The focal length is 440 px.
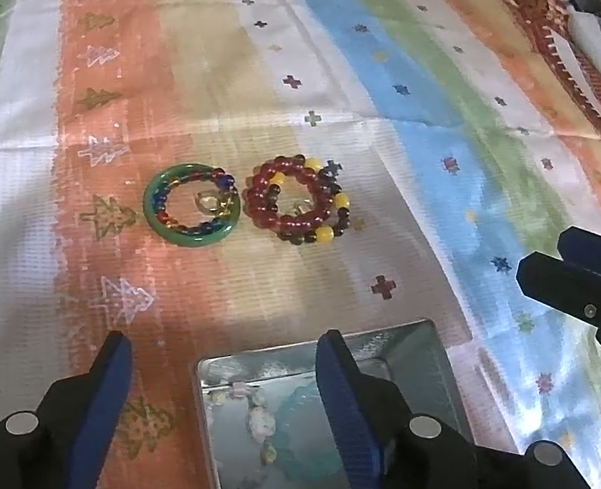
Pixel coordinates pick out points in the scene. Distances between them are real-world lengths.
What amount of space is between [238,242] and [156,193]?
0.242 ft

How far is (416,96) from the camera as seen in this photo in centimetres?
48.8

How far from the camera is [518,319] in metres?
0.36

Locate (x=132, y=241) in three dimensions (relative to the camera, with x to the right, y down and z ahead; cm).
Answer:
(-11.8, -0.2, 29.4)

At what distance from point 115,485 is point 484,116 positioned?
0.55m

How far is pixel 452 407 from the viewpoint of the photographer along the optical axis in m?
0.23

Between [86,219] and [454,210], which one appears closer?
[86,219]

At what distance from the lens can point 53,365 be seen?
8.91 inches

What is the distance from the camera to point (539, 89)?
64.4cm

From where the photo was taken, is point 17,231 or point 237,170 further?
point 237,170

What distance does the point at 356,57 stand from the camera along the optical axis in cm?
49.3

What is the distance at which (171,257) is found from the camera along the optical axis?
299mm

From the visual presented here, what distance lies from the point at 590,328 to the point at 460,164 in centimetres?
22.6

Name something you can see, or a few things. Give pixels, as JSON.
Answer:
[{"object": "green bangle", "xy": [191, 206]}, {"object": "open metal tin", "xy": [212, 450]}, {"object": "pale bead bracelet", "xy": [259, 421]}, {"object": "turquoise bead bracelet", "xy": [305, 435]}]

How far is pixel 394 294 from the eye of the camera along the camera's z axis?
13.06 inches

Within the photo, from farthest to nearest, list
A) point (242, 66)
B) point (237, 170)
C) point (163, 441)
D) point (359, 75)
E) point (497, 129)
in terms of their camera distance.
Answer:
point (497, 129)
point (359, 75)
point (242, 66)
point (237, 170)
point (163, 441)

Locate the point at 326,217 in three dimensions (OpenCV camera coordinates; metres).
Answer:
(0.021, -0.021, 0.352)

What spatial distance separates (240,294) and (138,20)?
0.34m
